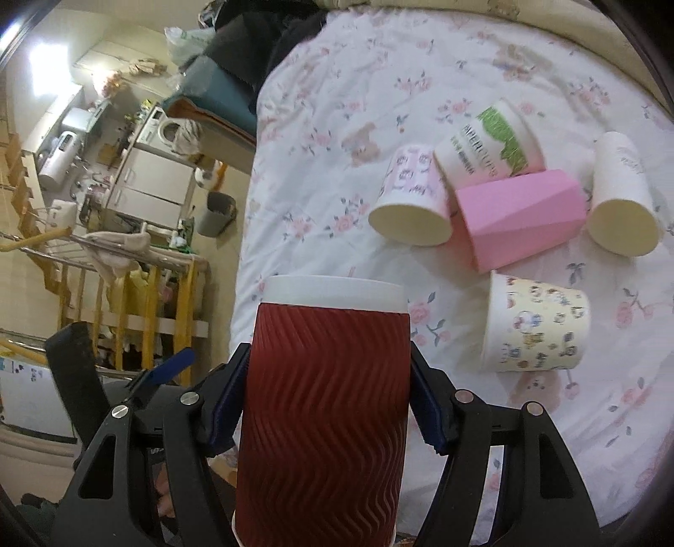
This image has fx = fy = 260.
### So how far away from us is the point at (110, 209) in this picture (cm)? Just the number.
161.7

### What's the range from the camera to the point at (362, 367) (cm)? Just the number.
7.9

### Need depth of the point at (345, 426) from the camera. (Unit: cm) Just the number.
7.4

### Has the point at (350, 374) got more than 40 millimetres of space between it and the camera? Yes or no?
yes

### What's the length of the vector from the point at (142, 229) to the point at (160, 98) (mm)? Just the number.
1530

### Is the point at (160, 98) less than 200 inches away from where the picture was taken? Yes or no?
yes

